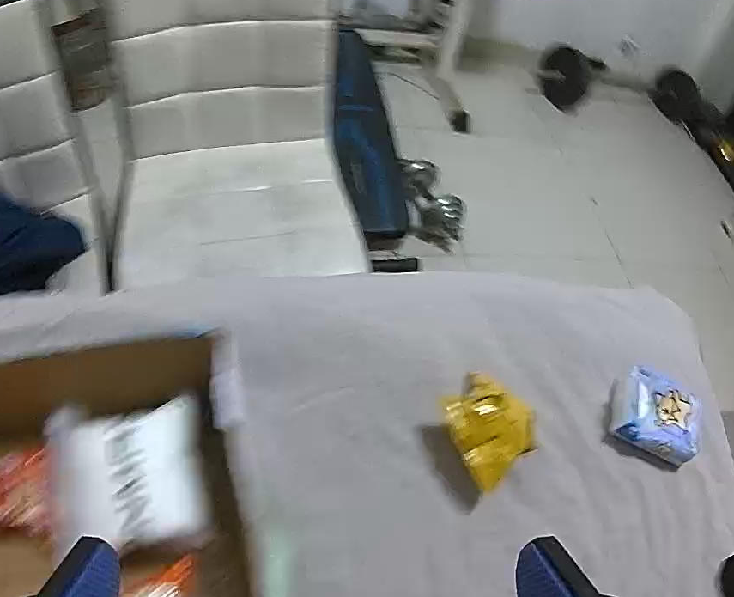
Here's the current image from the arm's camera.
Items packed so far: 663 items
Need the farther of pixel (67, 246) and pixel (625, 552) from the camera. Answer: pixel (67, 246)
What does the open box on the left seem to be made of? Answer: It looks like it is made of cardboard.
Is pixel (723, 355) in excess of 1000 millimetres from the lens? (yes/no) Answer: Yes.
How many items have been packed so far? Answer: 663 items
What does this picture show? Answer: It shows a cloth-covered table with an open box and a couple of small packaged items on it, with chairs and exercise weights on the floor beyond.
Which has more distance from the camera: the white packet at (136, 471) or pixel (712, 130)? Answer: pixel (712, 130)
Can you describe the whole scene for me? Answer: A table covered with a pale cloth holds a shiny yellow packet, a small blue package and an open box with packets inside. Behind it are white padded chairs and a light tiled floor. Some weights and what looks like a dark padded bench can be seen in the background.
